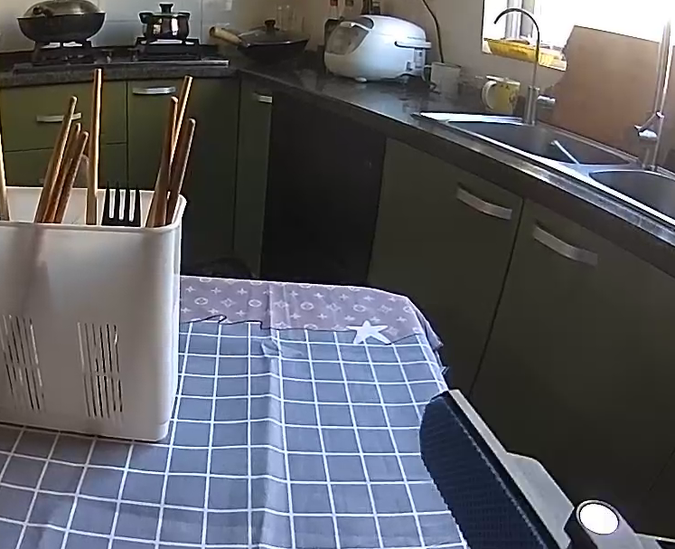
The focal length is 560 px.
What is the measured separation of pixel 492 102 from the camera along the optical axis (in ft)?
4.480

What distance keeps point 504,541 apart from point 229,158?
1945 mm

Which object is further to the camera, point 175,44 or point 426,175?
point 175,44

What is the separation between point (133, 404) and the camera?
1.066 feet

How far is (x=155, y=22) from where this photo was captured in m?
1.799

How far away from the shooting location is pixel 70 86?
153.8 cm

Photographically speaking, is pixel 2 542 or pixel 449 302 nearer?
pixel 2 542

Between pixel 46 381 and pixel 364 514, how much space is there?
0.705 feet

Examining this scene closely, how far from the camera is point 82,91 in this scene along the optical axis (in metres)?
1.563

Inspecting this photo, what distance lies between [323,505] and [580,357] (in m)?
0.577

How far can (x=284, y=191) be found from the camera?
1.628m

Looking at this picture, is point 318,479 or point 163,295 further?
point 318,479

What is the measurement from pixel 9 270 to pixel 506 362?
2.661ft

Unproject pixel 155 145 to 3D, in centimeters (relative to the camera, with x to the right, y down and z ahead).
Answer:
(-60.3, -44.0, 177.5)

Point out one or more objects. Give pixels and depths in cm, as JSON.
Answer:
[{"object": "holder", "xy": [70, 315], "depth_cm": 28.8}, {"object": "chopsticks", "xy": [66, 165], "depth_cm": 25.6}, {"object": "black fork", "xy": [121, 205], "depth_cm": 32.3}]

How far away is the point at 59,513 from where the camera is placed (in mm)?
273

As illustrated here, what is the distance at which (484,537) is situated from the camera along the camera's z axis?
0.290 ft

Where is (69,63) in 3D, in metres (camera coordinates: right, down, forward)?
(-0.866, -0.712, 1.605)
